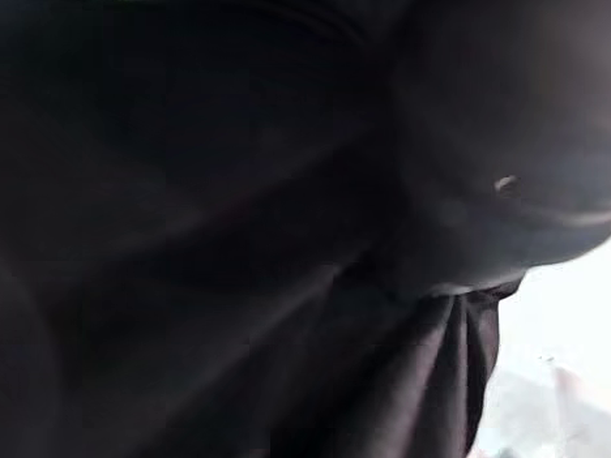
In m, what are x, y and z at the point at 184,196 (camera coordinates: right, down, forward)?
(-0.021, -0.006, 0.072)

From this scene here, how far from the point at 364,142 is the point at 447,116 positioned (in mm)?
22

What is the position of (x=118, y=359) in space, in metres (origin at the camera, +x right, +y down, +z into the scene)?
(-0.028, 0.020, 0.062)

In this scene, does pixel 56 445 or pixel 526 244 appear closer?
pixel 56 445

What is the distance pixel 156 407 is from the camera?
0.204 ft

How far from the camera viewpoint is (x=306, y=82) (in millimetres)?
83

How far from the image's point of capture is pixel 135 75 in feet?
0.243

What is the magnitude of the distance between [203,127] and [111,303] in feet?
0.112

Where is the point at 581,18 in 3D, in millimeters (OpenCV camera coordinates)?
(39, -30, 54)

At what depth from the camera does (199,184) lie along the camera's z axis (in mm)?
74

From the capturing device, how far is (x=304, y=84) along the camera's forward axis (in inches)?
3.27

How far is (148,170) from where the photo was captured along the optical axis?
2.80 inches

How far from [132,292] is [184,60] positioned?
0.140 ft

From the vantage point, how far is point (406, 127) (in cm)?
7.7

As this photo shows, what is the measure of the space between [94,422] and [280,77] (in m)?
0.067

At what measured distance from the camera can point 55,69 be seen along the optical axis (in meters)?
0.070

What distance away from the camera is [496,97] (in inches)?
2.56

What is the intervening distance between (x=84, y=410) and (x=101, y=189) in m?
0.033

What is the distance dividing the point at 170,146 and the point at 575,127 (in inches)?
2.73

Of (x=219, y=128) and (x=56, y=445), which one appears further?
(x=219, y=128)
